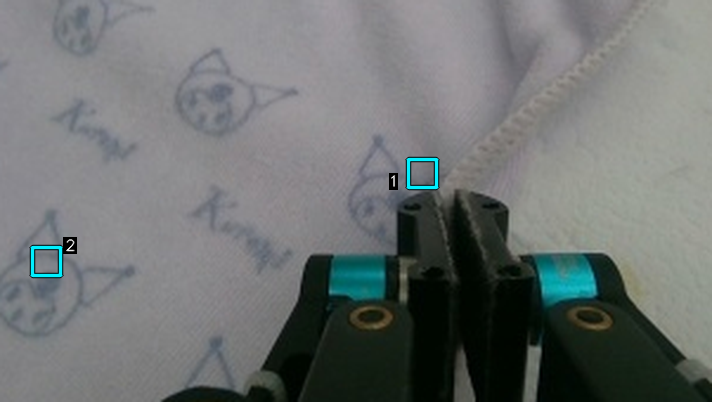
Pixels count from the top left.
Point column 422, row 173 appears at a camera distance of 12 centimetres.
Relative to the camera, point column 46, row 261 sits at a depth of 12 centimetres.
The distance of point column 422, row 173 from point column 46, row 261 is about 9 centimetres.
